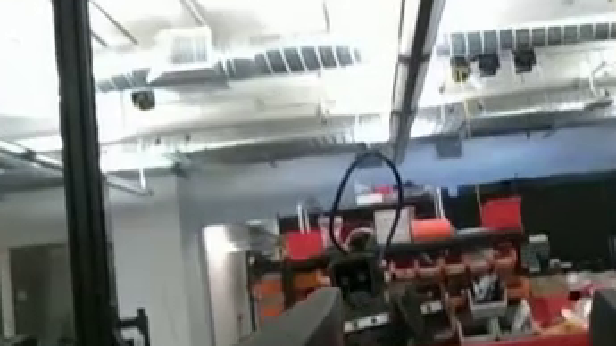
which one is more distant the spot at pixel [477, 147] or the spot at pixel [183, 59]
=> The spot at pixel [477, 147].
Depth of the spot at pixel [361, 131] from the viewer? (Unit: feet)
=> 17.1 feet.
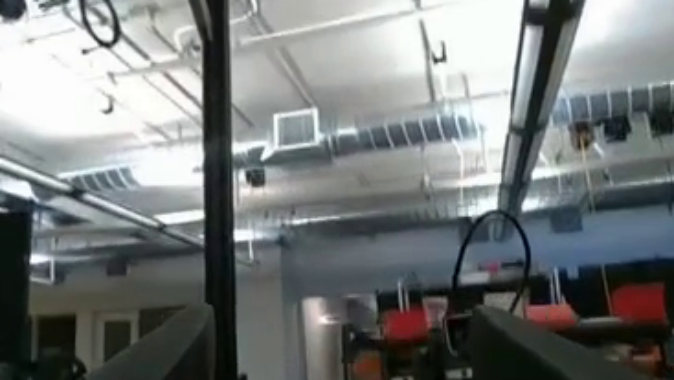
which one is more distant the spot at pixel [489, 61] or the spot at pixel [258, 290]
=> The spot at pixel [258, 290].
Depth of the spot at pixel [314, 250] from the viewer? (Unit: feet)
=> 17.7 feet.
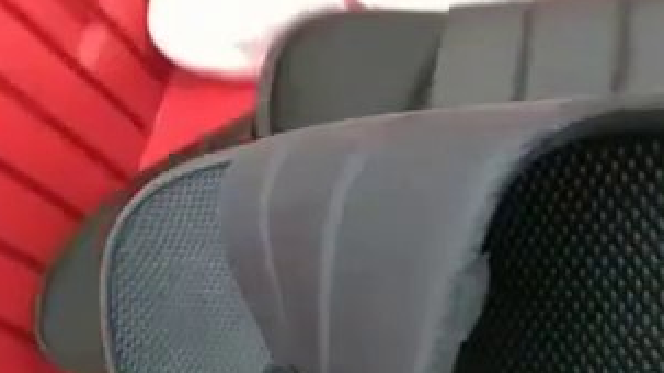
which one is more distant the spot at pixel [500, 60] or the spot at pixel [511, 360]
=> The spot at pixel [500, 60].
Depth of the spot at pixel [559, 216] from the viewer? (Unit: feet)
=> 0.3 feet.
